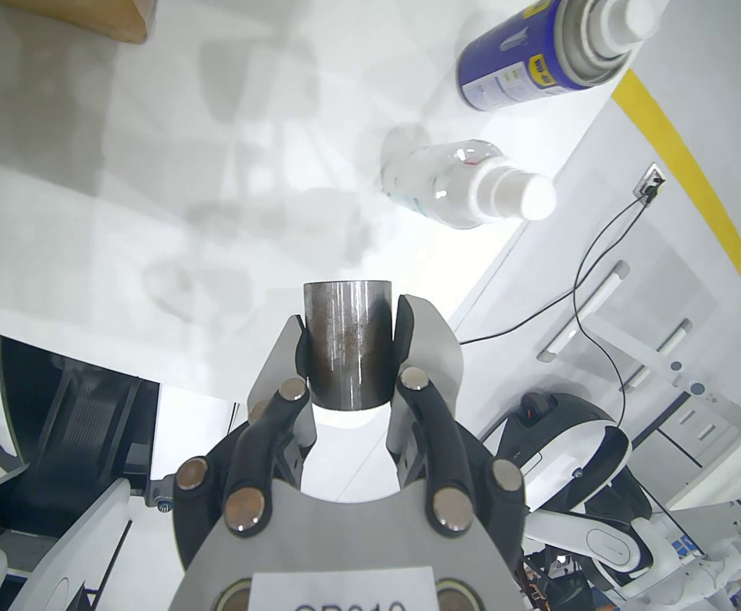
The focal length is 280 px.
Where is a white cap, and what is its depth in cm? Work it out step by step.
Pixel: (507, 191)
Edges: (478, 189), (556, 196)
Apparent size = √((556 − 478)² + (196 − 189)²) = 78 px
Actual size ≈ 2.8 cm
Distance from the camera = focal length × actual size / apparent size = 280 × 2.8 / 78 = 10.1 cm
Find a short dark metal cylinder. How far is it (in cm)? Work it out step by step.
Pixel: (348, 317)
Edges: (347, 281), (354, 410)
Apparent size = √((354 − 347)² + (410 − 281)²) = 129 px
Actual size ≈ 4.6 cm
Distance from the camera = focal length × actual size / apparent size = 280 × 4.6 / 129 = 10.0 cm
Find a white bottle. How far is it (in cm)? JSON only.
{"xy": [461, 185], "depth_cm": 11.7}
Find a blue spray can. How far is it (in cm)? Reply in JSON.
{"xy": [554, 47], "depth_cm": 10.7}
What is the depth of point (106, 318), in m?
0.223
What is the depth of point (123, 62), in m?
0.149
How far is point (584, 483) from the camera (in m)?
1.186
